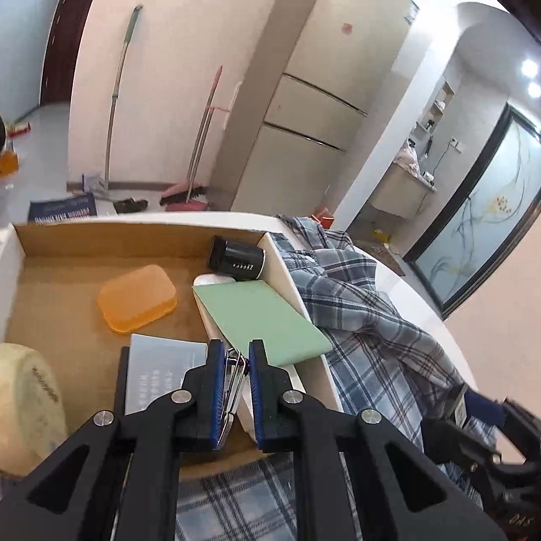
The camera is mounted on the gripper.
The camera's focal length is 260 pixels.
the black cylinder, width
Report lengths in cm.
Answer: 3.2
From the image, estimate how long the black cylinder really is. Report lengths in cm.
Answer: 4.7
For the grey booklet and the orange soap case, which is farther from the camera?
Answer: orange soap case
